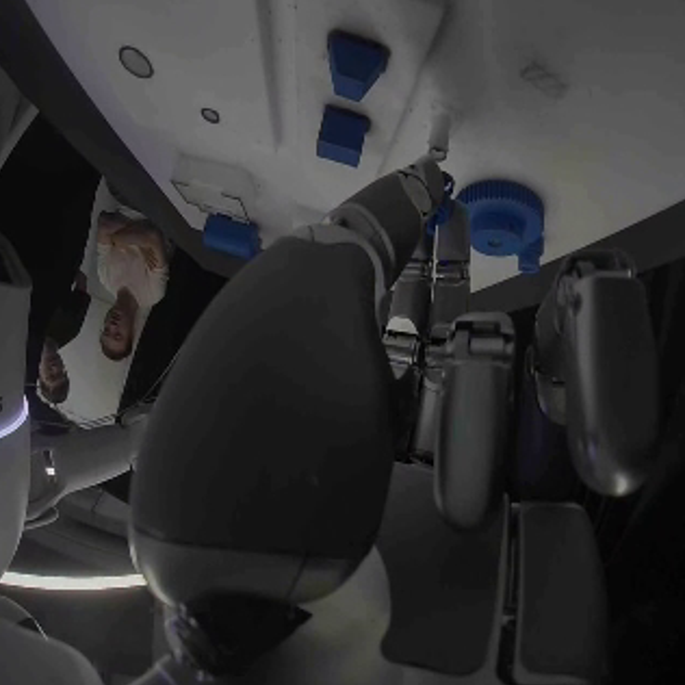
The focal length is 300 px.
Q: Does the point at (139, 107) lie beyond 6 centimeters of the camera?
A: Yes.
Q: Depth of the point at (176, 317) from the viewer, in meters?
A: Approx. 1.451 meters.
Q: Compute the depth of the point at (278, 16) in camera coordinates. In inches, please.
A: Approx. 3.5 inches.
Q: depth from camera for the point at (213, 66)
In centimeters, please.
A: Approx. 10.9 centimeters.
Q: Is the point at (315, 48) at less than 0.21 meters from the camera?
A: Yes.
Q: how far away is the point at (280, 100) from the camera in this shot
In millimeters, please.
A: Approx. 136 millimeters.
